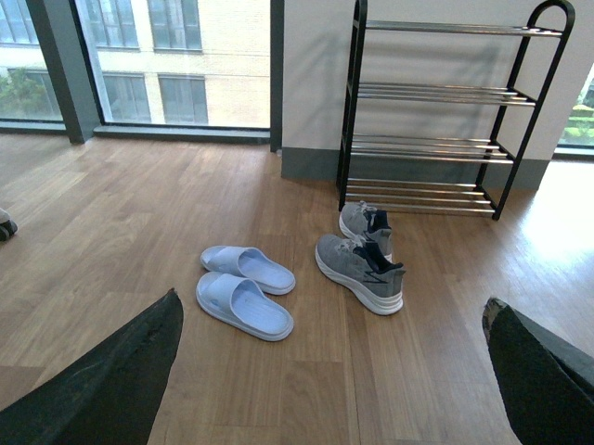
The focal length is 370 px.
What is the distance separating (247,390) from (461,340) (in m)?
0.431

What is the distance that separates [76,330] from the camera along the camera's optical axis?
2.452 ft

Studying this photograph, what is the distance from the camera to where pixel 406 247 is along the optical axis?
1.007 m

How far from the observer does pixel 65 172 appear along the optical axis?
144.9cm

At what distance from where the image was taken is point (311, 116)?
1.263 metres

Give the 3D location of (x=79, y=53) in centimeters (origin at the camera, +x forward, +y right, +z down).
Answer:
(165.5, -98.0, -78.8)

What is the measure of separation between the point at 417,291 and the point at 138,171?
45.02 inches

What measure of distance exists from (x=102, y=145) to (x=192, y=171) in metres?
0.596

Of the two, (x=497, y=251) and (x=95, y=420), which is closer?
(x=95, y=420)

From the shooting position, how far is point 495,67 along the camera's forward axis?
1.156m

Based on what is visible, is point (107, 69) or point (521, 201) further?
point (107, 69)

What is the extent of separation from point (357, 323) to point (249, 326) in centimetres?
22.5

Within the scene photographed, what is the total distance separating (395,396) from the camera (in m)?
0.633

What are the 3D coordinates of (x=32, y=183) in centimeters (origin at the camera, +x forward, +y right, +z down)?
(137.4, -98.7, -16.7)

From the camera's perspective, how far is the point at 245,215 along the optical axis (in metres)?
1.160

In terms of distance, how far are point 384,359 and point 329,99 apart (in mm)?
863

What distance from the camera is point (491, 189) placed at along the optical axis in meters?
1.359

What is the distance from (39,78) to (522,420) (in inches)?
89.52

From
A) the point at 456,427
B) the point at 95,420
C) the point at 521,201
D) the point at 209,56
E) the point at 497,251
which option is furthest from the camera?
the point at 209,56

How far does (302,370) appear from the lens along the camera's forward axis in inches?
26.64

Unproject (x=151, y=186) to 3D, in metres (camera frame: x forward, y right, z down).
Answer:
(1.339, -0.524, -0.148)

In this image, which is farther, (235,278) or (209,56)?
(209,56)

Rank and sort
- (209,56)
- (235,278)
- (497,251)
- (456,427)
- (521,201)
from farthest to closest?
(209,56)
(521,201)
(497,251)
(235,278)
(456,427)
